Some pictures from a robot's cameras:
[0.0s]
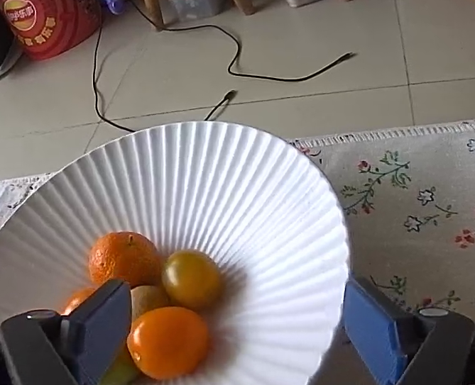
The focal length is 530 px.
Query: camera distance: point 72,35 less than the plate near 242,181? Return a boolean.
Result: false
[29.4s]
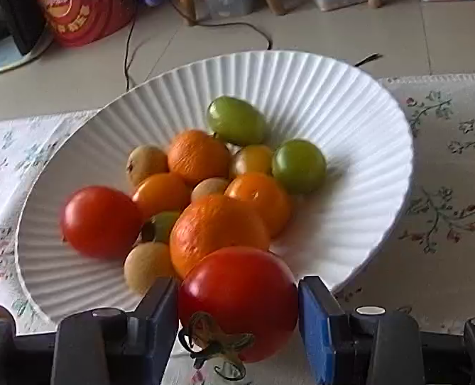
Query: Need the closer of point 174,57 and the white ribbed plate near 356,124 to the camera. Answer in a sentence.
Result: The white ribbed plate near 356,124 sits closer.
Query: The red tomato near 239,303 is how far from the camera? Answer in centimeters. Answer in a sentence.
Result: The depth is 13.0 cm.
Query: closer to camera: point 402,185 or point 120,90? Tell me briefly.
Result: Point 402,185, by the look of it.
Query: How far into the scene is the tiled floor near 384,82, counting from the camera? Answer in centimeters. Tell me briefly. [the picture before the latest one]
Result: Close to 87.0 cm.
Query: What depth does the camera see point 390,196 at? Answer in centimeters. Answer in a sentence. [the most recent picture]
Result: The depth is 21.7 cm.
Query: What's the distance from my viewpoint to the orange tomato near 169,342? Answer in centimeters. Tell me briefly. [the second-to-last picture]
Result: Approximately 21.9 cm.
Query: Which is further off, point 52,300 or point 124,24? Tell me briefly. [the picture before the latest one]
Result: Farther: point 124,24
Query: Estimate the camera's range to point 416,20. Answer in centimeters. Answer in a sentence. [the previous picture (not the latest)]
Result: The depth is 95.7 cm.
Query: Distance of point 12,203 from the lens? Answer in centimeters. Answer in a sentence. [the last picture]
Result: The camera is 34.9 cm from point 12,203.
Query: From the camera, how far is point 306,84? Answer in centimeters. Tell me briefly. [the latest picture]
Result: 30.1 cm.
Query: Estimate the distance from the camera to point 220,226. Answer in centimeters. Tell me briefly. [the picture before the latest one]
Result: 27.5 cm or so.
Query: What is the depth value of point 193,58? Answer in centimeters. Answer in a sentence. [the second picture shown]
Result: It's about 112.7 cm away.
